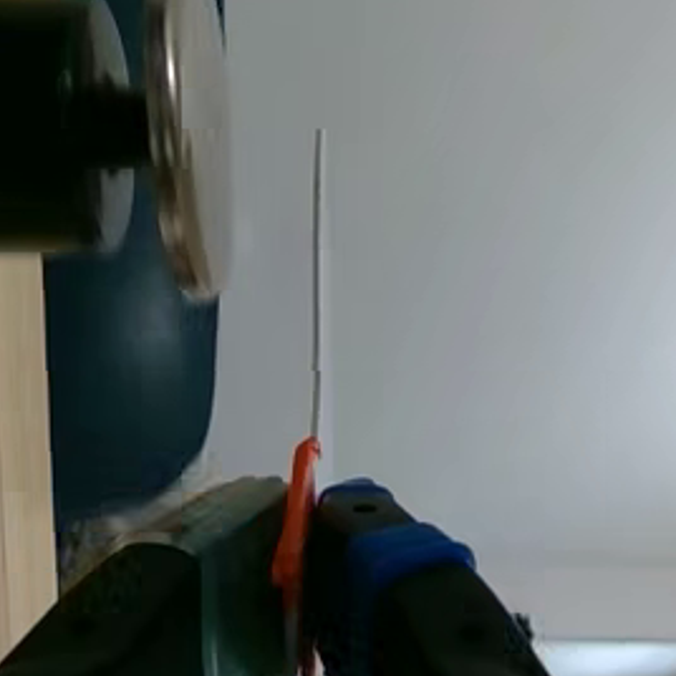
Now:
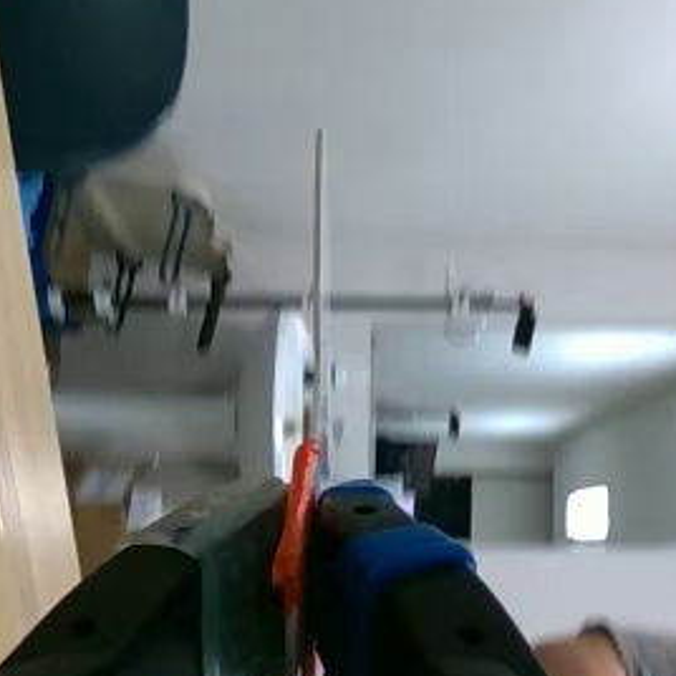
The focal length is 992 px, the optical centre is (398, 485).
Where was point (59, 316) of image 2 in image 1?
hidden
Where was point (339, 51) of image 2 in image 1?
[343, 394]
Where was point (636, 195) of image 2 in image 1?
[624, 516]
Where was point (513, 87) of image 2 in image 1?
[503, 422]
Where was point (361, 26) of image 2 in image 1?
[364, 373]
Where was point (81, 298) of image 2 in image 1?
hidden
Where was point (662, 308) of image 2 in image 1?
[657, 622]
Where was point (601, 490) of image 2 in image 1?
out of view
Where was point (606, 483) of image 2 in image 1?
out of view
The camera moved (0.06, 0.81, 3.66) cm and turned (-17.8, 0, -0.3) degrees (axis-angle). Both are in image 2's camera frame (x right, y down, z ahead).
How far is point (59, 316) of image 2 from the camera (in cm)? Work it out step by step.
Same point in image 1: hidden, so can't triangulate
Depth by eye ≈ 181.8 cm
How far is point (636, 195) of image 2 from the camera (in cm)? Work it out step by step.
Same point in image 1: (624, 516)
Lens distortion: small
Without the rotation = (624, 516) rotated by (17.8, 0, 0.3) degrees = (634, 202)
Parallax in y = 202 - 195 = 7 px, too small to triangulate
Depth by eye ≈ 214.5 cm
